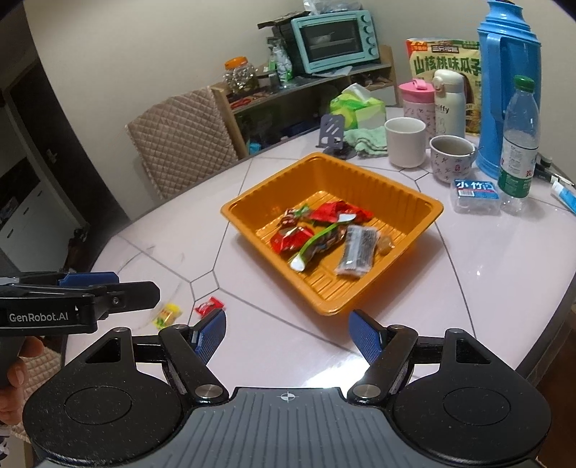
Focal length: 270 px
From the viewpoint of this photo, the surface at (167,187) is 1.187m away.
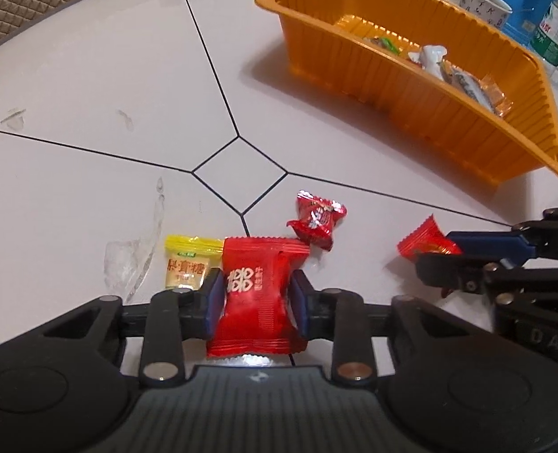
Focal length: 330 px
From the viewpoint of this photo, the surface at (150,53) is 0.261m away.
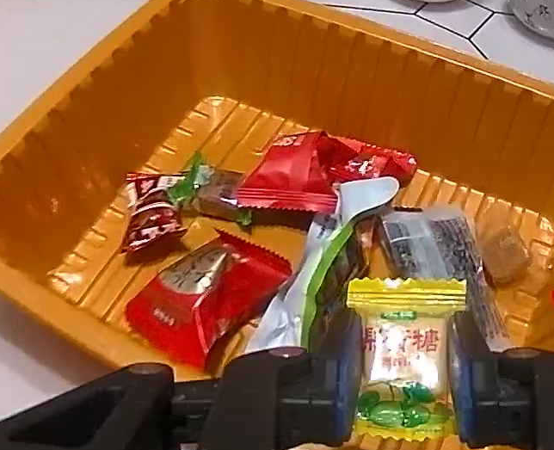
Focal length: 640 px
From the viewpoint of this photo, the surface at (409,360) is 0.151m away.
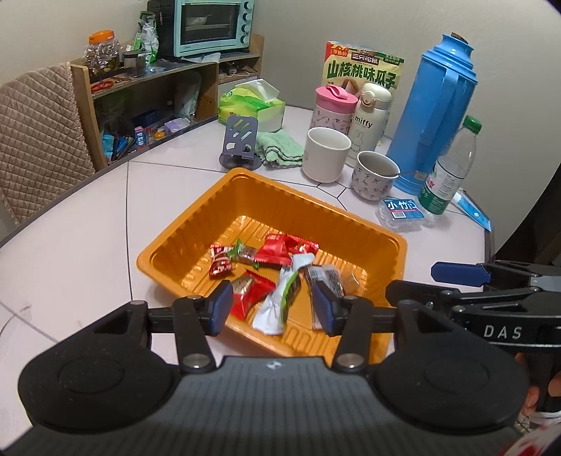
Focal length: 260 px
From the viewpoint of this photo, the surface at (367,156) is 0.480m away.
